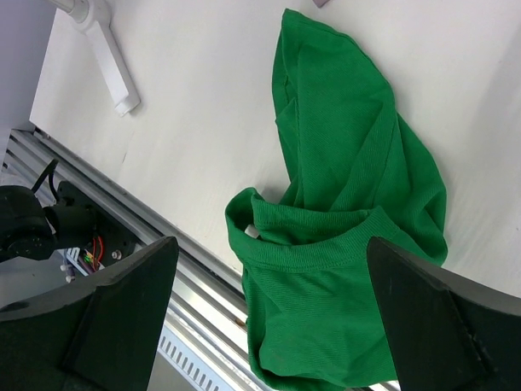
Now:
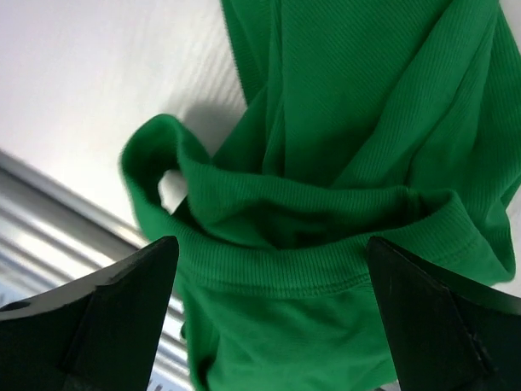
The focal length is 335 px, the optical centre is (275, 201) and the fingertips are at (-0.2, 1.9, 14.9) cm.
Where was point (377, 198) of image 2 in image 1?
[347, 216]
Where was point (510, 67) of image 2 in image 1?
[418, 150]
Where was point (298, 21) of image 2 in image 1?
[307, 140]
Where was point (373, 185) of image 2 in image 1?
[346, 211]
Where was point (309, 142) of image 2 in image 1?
[315, 193]
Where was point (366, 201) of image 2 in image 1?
[341, 217]
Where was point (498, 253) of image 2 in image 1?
[423, 244]
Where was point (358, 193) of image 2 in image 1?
[337, 213]
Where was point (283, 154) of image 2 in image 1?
[303, 200]
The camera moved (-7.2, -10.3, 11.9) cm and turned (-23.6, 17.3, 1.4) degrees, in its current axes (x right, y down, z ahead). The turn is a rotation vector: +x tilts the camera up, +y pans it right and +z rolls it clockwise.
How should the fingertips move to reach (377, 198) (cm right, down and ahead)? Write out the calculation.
In image 1: (347, 216)
Lens distortion: small
Corrected for the turn = (347, 216) rotated by (23.6, -17.3, -1.4) degrees = (243, 72)
Parallax in x = 243 - 377 = -134 px
Pixels from centre = 243 - 275 = -32 px
Depth = (focal length * move right - pixels from centre * move ahead) / parallax = (335 * (-7.2) - (-32) * 11.9) / (-134) = (-2412 - (-380.8)) / (-134) = -2031.2 / (-134) = 15.2 cm
Right of the camera = (x - centre x) * depth / focal length = (377 - 275) * 15.2 / 335 = 4.6 cm
Down from the camera = (y - centre y) * depth / focal length = (198 - 201) * 15.2 / 335 = -0.1 cm
Offset = (right, down, depth) - fingertips = (4.6, -0.1, 15.2) - (-0.2, 1.9, 14.9) = (4.8, -2.0, 0.3) cm
Between the fingers? no
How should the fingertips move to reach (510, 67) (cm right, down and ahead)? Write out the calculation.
In image 1: (418, 150)
Lens distortion: small
Corrected for the turn = (418, 150) rotated by (23.6, -17.3, -1.4) degrees = (318, -2)
Parallax in x = 318 - 510 = -192 px
Pixels from centre = 318 - 275 = 43 px
Depth = (focal length * move right - pixels from centre * move ahead) / parallax = (335 * (-7.2) - 43 * 11.9) / (-192) = (-2412 - 511.7) / (-192) = -2923.7 / (-192) = 15.2 cm
Right of the camera ~ 10.8 cm
Down from the camera ~ -6.2 cm
Offset = (right, down, depth) - fingertips = (10.8, -6.2, 15.2) - (-0.2, 1.9, 14.9) = (11.0, -8.1, 0.3) cm
Between the fingers? no
